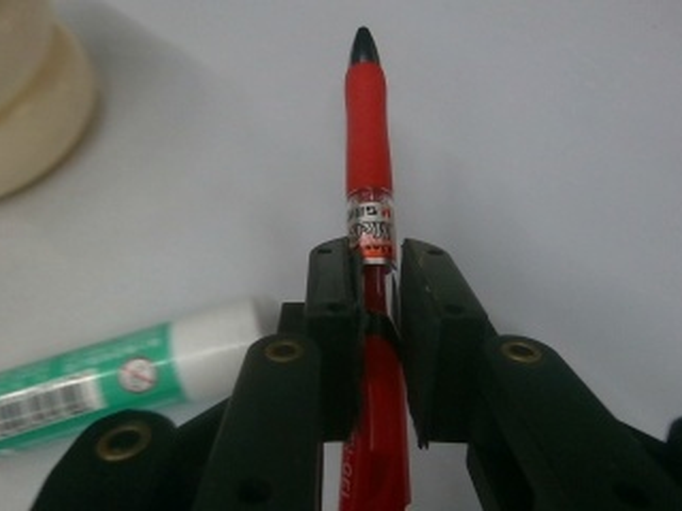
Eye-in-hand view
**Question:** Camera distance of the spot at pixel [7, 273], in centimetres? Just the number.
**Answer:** 17.2

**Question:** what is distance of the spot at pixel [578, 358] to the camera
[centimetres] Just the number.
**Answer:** 14.9

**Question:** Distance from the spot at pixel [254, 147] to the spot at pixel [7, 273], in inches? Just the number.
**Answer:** 4.2

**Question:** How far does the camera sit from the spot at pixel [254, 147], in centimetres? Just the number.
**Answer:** 19.6

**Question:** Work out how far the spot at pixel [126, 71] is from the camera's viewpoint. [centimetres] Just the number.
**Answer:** 22.2

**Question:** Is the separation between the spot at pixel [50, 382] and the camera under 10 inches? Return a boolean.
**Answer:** true

